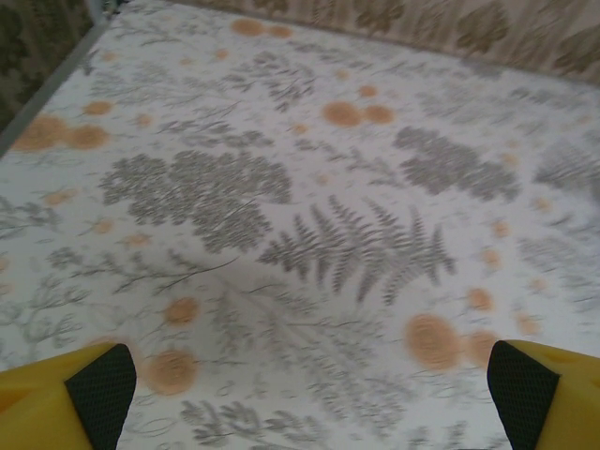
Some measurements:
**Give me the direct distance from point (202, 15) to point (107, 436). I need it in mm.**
488mm

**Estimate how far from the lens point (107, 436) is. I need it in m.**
0.084m

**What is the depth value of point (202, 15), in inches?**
17.7in

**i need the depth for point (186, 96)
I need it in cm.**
36.6cm

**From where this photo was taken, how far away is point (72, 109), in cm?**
33.7cm

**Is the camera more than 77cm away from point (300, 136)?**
nope

